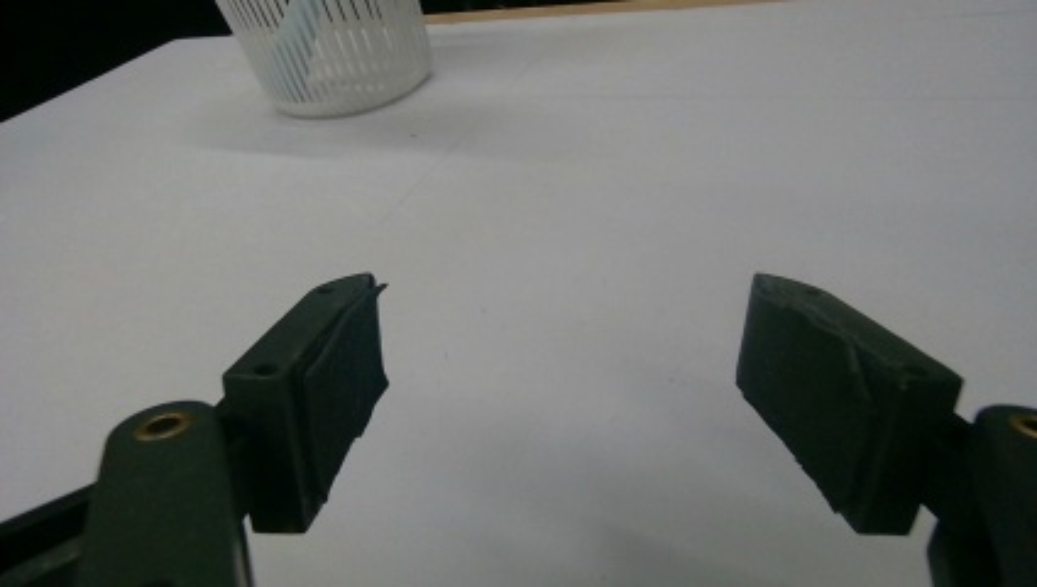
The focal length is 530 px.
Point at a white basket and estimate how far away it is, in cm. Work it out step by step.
Location: (336, 52)
Endpoints: (248, 58), (429, 58)
Apparent span = 429 - 248 = 181 px
Physical span ≈ 11.7 cm
Depth = focal length × physical span / apparent span = 530 × 11.7 / 181 = 34.3 cm
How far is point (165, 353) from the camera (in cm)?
21.0
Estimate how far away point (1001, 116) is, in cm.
22.5
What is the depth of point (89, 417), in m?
0.191
